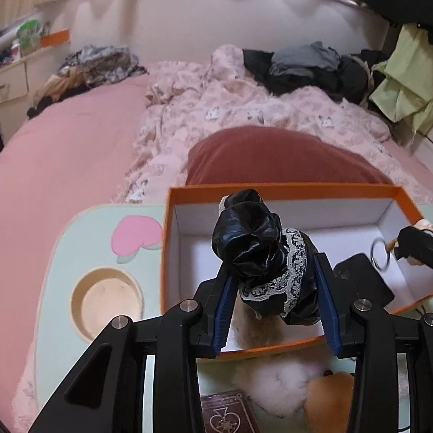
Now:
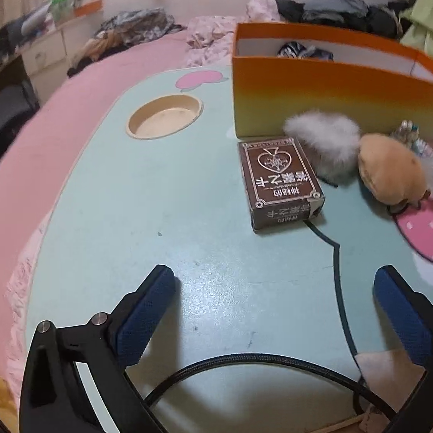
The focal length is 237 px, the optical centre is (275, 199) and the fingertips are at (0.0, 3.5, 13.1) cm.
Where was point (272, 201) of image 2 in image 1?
out of view
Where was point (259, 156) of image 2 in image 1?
[211, 419]
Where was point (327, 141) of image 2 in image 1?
[273, 397]
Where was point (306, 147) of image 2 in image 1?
[253, 401]
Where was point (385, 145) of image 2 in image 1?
[330, 395]
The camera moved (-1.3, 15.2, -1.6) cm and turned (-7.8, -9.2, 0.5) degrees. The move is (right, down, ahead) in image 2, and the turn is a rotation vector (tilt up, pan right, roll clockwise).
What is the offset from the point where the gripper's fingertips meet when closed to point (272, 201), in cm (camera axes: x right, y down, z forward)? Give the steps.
Same point in image 1: out of view, so can't triangulate
Depth ≈ 11.9 cm
Right of the camera = (x - centre x) * depth / focal length = (272 - 275) * 11.9 / 237 = -0.2 cm
Down from the camera = (y - centre y) * depth / focal length = (201 - 199) * 11.9 / 237 = 0.1 cm
Offset = (right, down, depth) - fingertips = (-0.2, 0.1, 11.9) - (0.0, 3.5, 13.1) = (-0.2, -3.4, -1.2) cm
Is that point where the fingertips would close? no
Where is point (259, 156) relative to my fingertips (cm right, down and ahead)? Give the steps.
Same point in image 1: (211, 419)
Lens distortion: too large to triangulate
Depth ≈ 13.9 cm
Right of the camera = (x - centre x) * depth / focal length = (259 - 275) * 13.9 / 237 = -0.9 cm
Down from the camera = (y - centre y) * depth / focal length = (156 - 199) * 13.9 / 237 = -2.5 cm
Offset = (right, down, depth) - fingertips = (-0.9, -2.5, 13.9) - (0.0, 3.5, 13.1) = (-0.9, -6.0, 0.8) cm
Is that point where the fingertips would close? no
